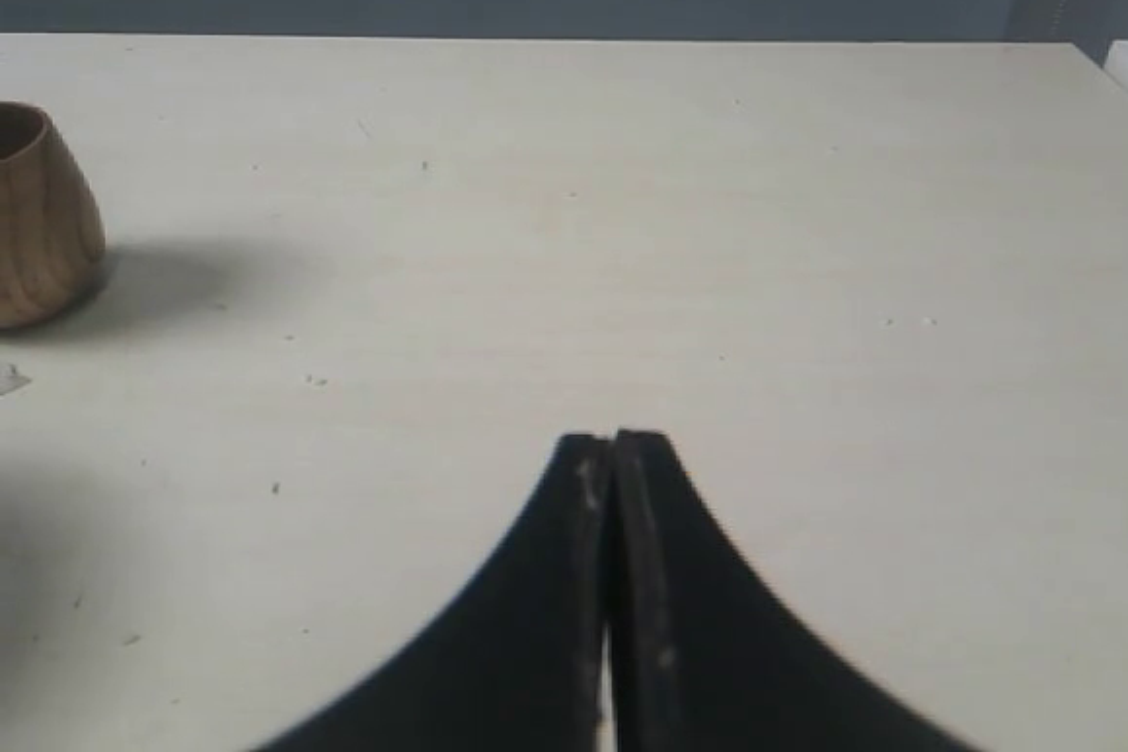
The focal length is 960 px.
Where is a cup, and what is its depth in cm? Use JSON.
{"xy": [49, 215], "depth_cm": 38.1}
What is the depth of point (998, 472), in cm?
35.3
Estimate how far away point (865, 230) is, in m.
0.483
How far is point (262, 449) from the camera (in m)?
0.353
